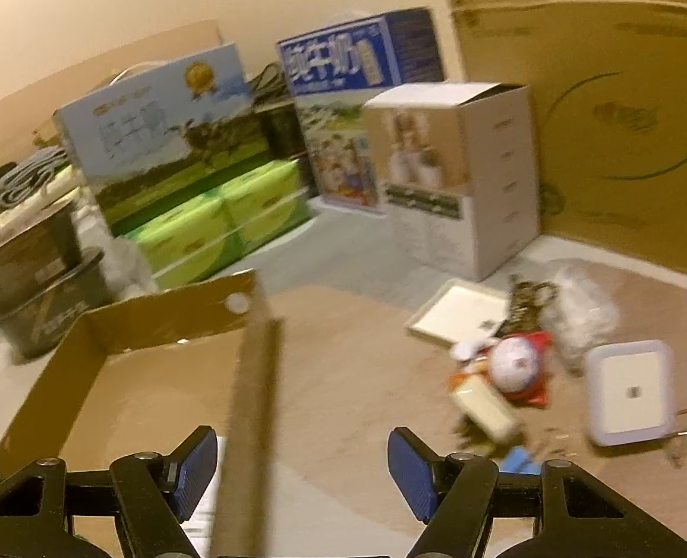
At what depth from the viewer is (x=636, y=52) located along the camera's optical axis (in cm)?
30.6

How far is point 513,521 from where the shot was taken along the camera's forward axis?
0.209 metres

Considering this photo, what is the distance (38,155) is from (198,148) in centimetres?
79.4

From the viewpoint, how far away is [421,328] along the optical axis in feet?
1.285

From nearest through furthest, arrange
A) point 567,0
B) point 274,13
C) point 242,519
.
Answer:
point 242,519 < point 567,0 < point 274,13

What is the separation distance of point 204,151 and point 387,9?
88.8cm

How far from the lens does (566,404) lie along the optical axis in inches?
11.18

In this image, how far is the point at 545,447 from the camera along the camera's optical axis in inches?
10.21

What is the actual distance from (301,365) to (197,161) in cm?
35.8

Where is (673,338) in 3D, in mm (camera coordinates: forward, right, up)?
(307, 289, -41)

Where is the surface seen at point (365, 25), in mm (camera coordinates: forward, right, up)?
(466, 32, 301)

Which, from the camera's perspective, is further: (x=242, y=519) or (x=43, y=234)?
(x=43, y=234)

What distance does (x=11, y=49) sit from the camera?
3.693 feet

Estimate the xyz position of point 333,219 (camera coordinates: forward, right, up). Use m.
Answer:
(0.652, -0.014, 0.087)

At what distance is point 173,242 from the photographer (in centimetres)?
53.0

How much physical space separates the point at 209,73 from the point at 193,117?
0.070m

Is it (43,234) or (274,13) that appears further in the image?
(274,13)

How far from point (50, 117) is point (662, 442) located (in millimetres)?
1696

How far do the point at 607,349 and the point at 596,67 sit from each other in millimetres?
281

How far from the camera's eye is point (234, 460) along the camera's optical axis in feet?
0.785

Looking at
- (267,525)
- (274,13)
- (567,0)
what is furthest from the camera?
(274,13)

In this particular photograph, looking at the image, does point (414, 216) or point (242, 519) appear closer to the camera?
point (242, 519)

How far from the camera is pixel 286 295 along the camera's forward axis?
49.5cm
